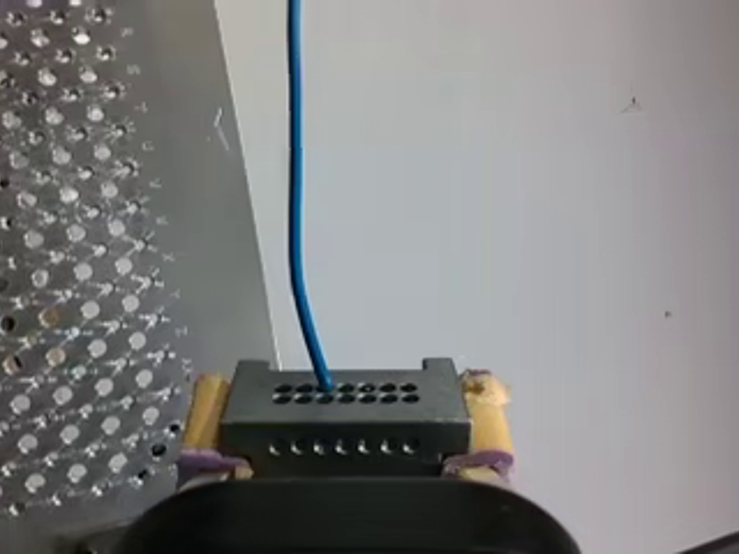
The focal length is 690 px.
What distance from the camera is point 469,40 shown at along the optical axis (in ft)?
1.508

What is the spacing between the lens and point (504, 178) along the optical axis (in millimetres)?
469

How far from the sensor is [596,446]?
1.610 ft

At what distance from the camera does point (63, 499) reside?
0.345 meters

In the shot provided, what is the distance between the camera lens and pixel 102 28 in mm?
364

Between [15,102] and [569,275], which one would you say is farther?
[569,275]

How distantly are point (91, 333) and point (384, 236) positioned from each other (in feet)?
0.601

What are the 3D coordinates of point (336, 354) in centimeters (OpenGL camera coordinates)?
(-2.0, -4.7, -42.1)

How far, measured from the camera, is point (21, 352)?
34.1 cm

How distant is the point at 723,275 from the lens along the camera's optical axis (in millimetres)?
533

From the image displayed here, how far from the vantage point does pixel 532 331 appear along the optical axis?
474 mm

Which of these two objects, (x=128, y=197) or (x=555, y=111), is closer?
(x=128, y=197)

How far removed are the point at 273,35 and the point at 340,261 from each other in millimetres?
139

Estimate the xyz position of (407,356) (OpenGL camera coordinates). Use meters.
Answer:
(0.024, -0.051, -0.441)

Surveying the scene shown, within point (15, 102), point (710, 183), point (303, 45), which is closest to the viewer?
point (15, 102)

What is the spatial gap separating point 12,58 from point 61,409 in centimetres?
17.8

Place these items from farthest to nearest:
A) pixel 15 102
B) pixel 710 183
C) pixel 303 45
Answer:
pixel 710 183, pixel 303 45, pixel 15 102

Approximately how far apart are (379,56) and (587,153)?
6.35 inches

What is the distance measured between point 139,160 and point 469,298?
22.2cm

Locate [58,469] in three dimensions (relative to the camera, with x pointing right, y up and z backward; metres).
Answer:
(-0.158, -0.098, -0.345)

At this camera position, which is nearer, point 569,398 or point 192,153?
point 192,153

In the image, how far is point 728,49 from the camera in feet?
1.773

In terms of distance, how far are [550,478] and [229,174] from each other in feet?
0.972
